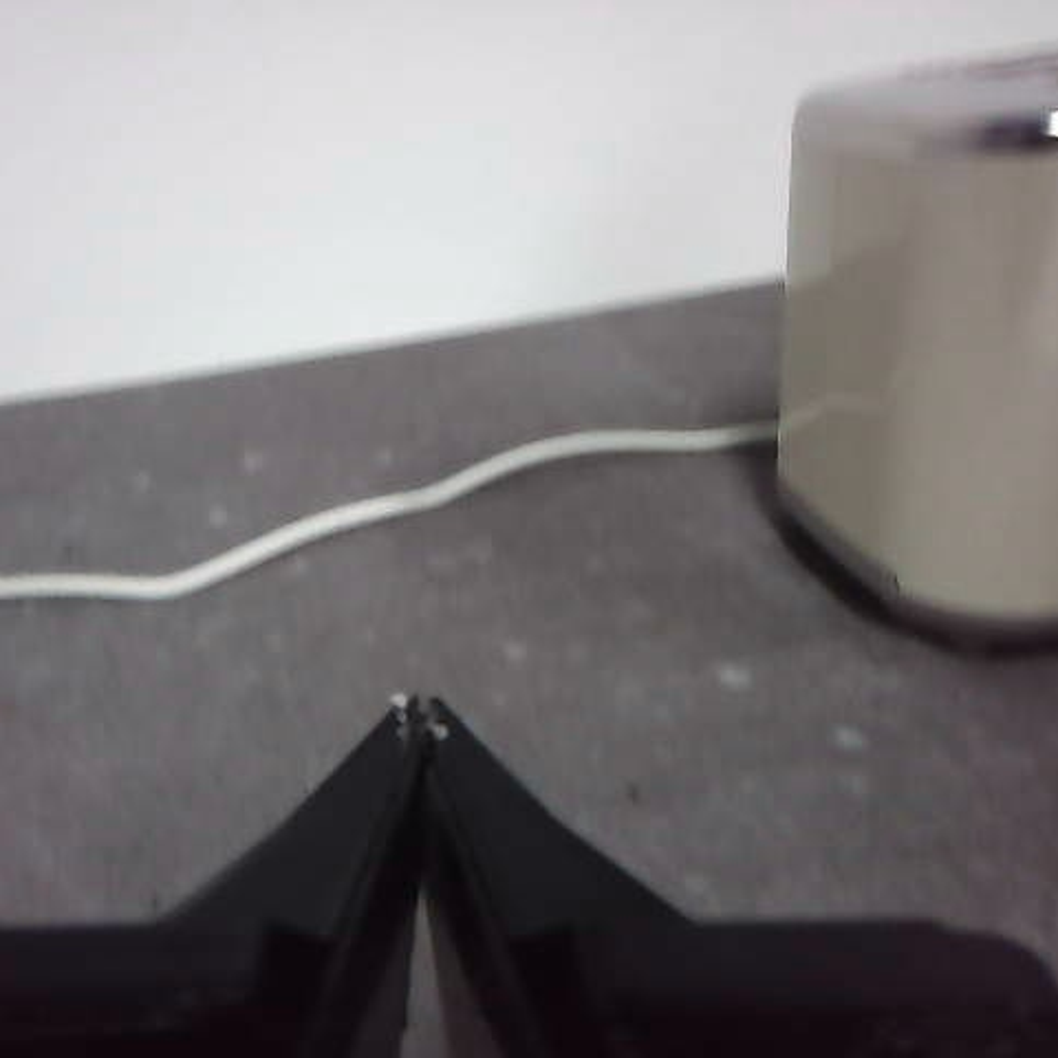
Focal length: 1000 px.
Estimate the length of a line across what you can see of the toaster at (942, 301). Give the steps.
True span ≈ 19.0 cm
Edges: (942, 67), (942, 631)
Span in the image = 631 - 67 = 564 px
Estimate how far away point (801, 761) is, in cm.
31.2
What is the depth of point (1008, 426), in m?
0.300
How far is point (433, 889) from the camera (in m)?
0.111
